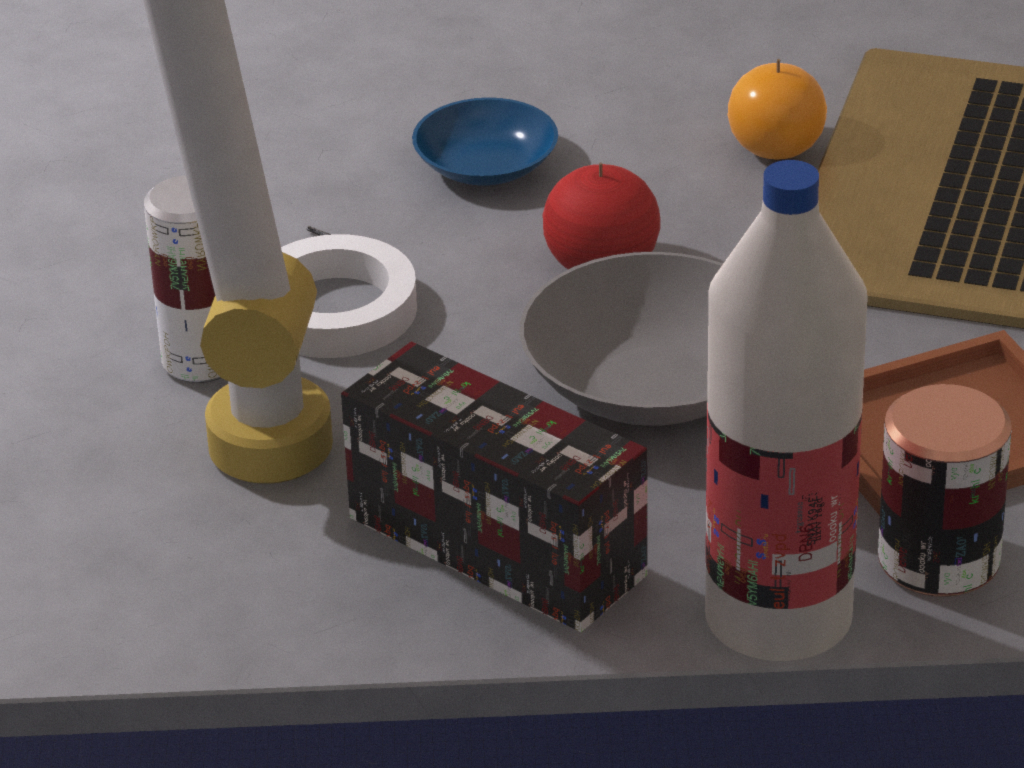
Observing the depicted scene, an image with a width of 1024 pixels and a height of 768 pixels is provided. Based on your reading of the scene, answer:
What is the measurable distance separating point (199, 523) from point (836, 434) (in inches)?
17.07

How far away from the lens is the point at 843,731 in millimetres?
3012

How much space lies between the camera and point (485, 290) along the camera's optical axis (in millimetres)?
2218

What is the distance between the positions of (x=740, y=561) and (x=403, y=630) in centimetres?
21.2

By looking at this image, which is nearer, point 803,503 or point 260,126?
point 803,503

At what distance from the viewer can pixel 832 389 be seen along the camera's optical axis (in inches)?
70.65

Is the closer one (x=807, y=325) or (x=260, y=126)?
(x=807, y=325)

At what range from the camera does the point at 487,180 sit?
229.5 centimetres

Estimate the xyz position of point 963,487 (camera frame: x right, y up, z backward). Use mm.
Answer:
(264, -60, -1893)

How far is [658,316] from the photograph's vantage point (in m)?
2.17

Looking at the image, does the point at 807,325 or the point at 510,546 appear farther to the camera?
the point at 510,546

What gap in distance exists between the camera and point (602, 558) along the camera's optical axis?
6.290ft

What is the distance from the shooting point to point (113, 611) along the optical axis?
195.7 centimetres

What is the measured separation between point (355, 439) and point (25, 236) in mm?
419

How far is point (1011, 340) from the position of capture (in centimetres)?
213.0

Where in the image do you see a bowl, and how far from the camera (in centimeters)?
(485, 140), 236.4 centimeters

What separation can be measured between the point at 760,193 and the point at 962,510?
462mm

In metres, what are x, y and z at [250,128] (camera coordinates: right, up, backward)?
(-0.156, 0.152, -1.934)
